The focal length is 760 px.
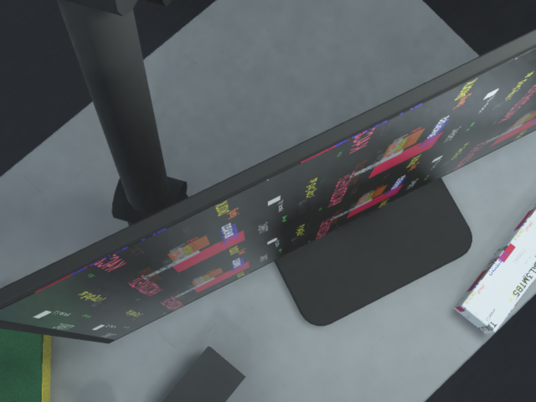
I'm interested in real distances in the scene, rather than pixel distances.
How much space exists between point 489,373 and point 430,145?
1.049 meters

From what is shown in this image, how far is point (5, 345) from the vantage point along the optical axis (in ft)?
2.678

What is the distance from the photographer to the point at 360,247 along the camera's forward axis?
0.870 metres

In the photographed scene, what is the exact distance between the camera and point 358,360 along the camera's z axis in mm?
852

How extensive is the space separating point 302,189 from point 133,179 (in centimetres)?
23.8

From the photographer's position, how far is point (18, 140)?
158.9 centimetres

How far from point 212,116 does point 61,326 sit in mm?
434

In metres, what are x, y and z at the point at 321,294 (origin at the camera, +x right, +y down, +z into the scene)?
(0.060, 0.106, 0.858)

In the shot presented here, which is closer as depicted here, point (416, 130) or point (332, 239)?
point (416, 130)

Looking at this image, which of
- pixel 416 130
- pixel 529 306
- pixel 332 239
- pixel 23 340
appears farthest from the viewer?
pixel 529 306

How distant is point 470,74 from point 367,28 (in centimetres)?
53.9

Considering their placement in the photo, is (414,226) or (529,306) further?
(529,306)

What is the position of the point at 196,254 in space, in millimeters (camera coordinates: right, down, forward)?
(-49, 37, 521)

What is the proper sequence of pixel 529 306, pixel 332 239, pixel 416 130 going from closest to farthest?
pixel 416 130, pixel 332 239, pixel 529 306

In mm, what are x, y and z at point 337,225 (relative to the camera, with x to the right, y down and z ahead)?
(69, 24, 746)

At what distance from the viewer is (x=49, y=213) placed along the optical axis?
887mm

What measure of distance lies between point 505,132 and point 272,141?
298mm

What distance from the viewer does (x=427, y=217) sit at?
2.878 ft

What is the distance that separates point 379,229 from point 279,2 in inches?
12.32

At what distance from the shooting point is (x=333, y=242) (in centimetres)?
87.1

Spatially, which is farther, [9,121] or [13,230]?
[9,121]

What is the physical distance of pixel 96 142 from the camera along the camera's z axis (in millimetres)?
906

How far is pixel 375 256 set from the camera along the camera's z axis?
0.867 metres
